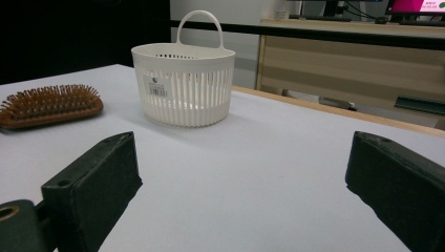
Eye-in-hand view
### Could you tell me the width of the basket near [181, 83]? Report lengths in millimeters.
143 mm

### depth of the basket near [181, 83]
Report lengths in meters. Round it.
0.30 m

